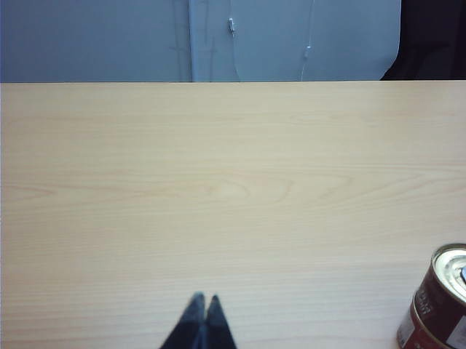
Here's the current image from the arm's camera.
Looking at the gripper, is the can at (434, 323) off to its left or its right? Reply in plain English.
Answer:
I'm going with right.
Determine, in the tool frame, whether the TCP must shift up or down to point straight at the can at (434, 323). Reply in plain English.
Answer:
Move the gripper down.
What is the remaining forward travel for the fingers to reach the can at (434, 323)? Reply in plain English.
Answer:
Approximately 2.5 inches.
